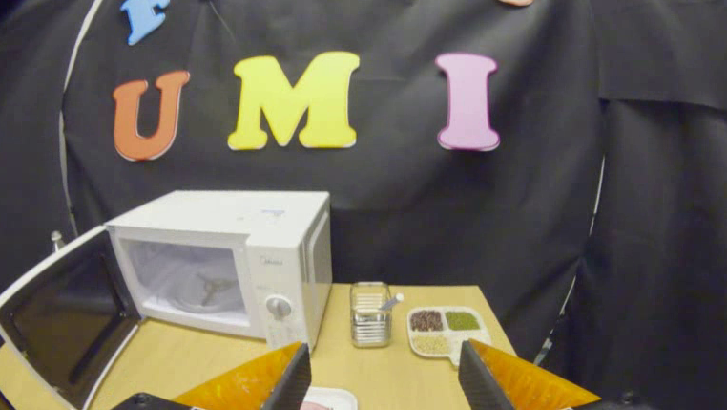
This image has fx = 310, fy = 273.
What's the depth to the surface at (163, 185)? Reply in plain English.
In this image, the depth of the surface at (163, 185) is roughly 78.1 centimetres.
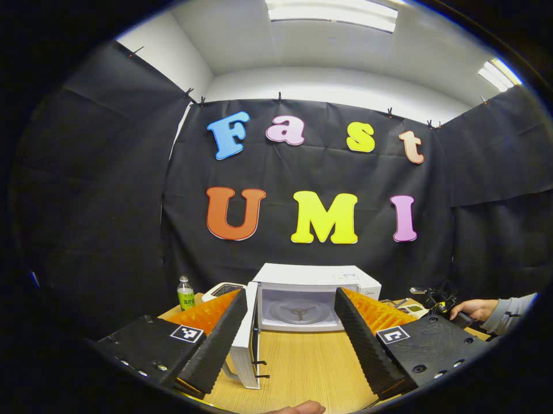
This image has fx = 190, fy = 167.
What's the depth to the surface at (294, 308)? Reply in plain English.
In this image, the depth of the surface at (294, 308) is roughly 62.2 centimetres.
